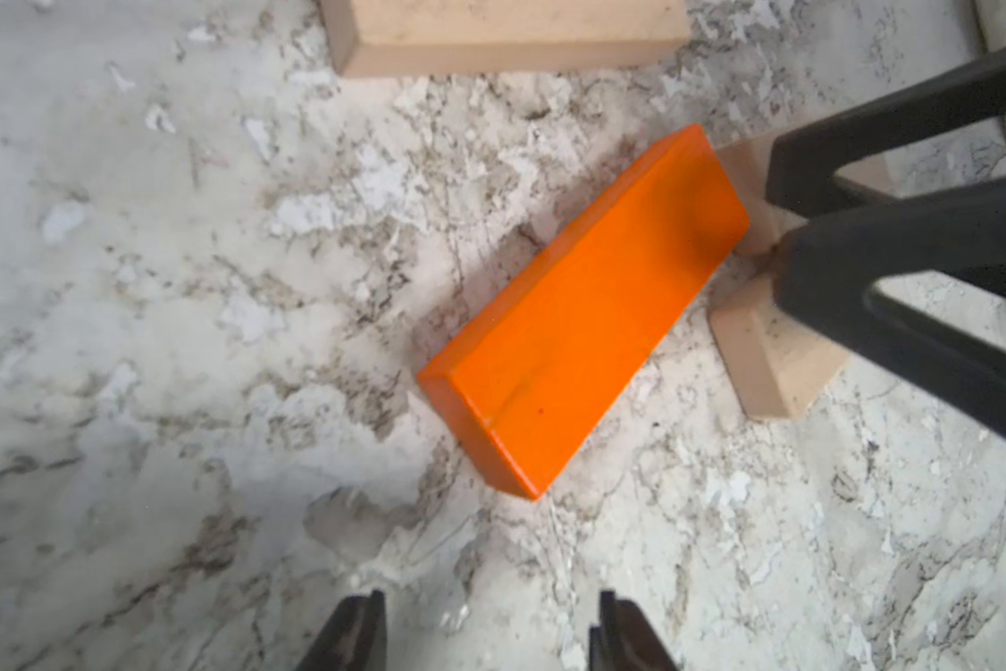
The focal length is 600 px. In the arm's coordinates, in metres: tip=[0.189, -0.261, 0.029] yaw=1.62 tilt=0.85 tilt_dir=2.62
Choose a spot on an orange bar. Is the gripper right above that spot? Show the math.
Orange bar: pixel (523, 384)
Where the gripper would land: (429, 590)
Gap right in the image ≈ 0.010 m
Gap up in the image ≈ 0.034 m
Image right, in the arm's axes = (cos(yaw), sin(yaw)) = (cos(1.62), sin(1.62)) = (-0.049, 0.999)
Image up, in the arm's axes = (-sin(yaw), cos(yaw)) = (-0.999, -0.049)
Move = gap right · image right + gap up · image up = 0.010 · (-0.049, 0.999) + 0.034 · (-0.999, -0.049) = (-0.034, 0.008) m
Target = tip + move = (0.189, -0.261) + (-0.034, 0.008) = (0.155, -0.253) m
Length of the move = √((-0.034)² + 0.008²) = 0.035 m
Lined up (within 0.02 m)? 0.035 ≥ 0.02, so no
